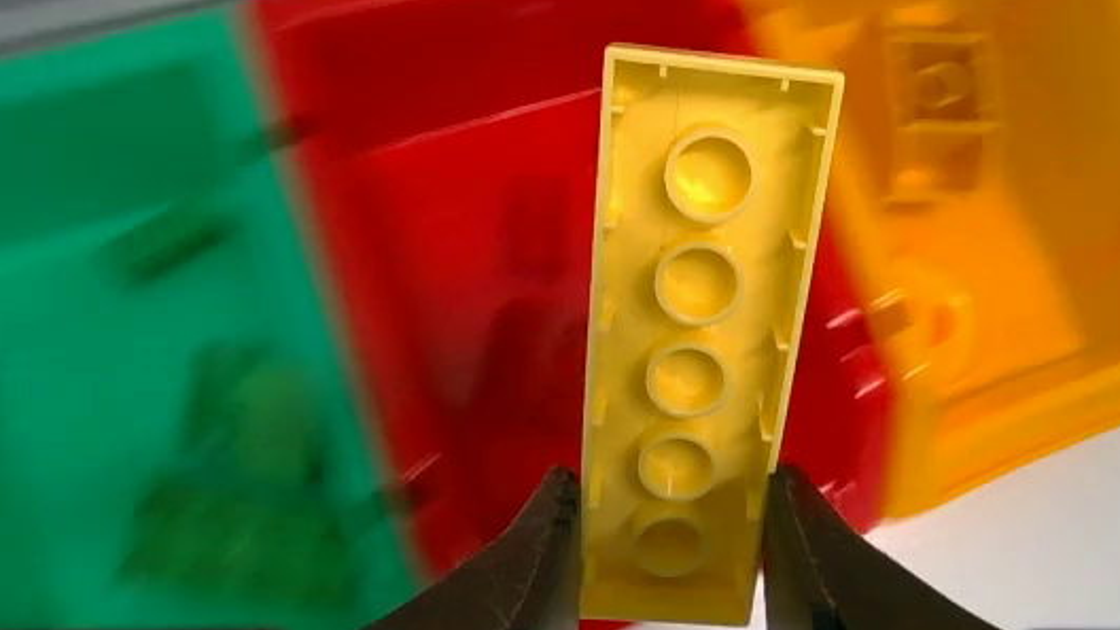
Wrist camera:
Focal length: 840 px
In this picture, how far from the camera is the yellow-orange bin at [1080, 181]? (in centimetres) 27.6 cm
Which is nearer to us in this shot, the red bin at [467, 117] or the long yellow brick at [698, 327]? the long yellow brick
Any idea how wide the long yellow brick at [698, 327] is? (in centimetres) 3.0 cm
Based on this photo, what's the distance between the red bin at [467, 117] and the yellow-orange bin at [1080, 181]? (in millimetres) 204 mm
